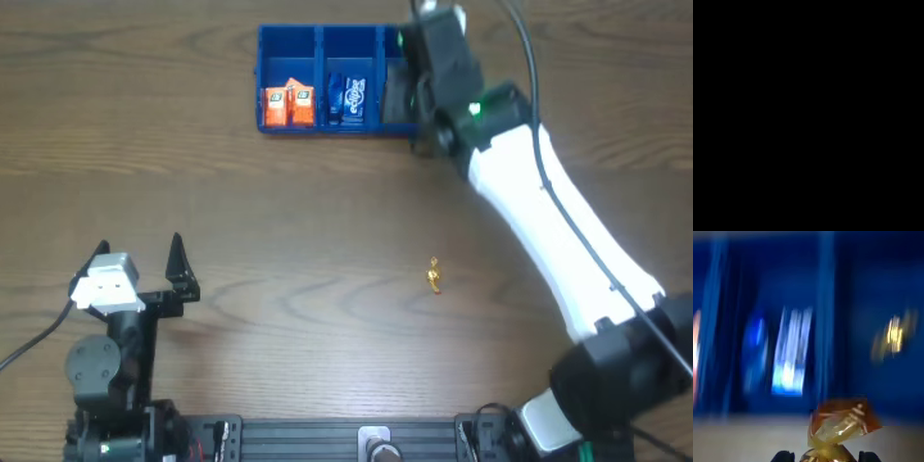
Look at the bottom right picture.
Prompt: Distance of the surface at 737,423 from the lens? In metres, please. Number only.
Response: 0.341

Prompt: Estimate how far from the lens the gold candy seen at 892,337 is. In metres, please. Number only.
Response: 0.323

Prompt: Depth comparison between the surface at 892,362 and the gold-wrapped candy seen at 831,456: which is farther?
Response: surface at 892,362

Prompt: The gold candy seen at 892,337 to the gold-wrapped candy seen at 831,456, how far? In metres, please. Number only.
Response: 0.249

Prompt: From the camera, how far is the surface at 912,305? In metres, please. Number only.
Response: 0.328

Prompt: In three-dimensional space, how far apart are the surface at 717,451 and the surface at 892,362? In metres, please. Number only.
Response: 0.192

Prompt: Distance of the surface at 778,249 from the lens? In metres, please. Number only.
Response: 0.321

